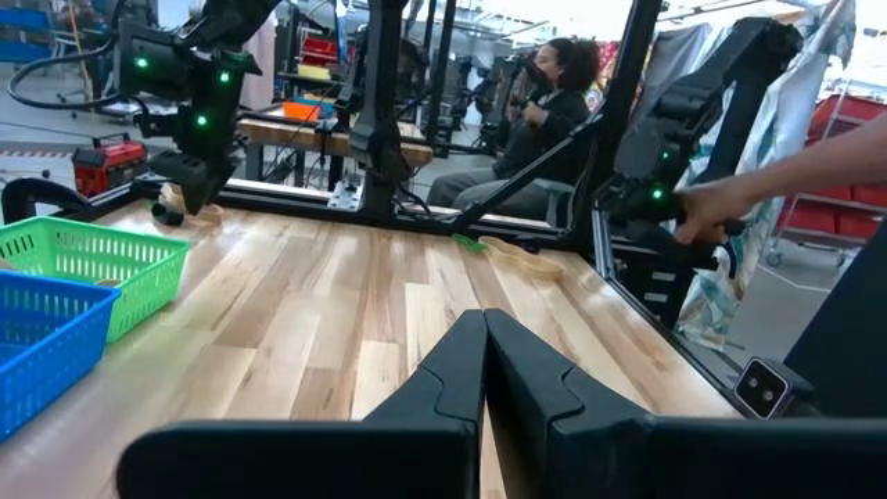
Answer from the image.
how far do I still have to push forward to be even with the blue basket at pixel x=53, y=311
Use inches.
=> About 7.8 in.
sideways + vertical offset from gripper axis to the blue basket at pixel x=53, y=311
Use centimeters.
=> Left by 30.4 cm / down by 9.8 cm.
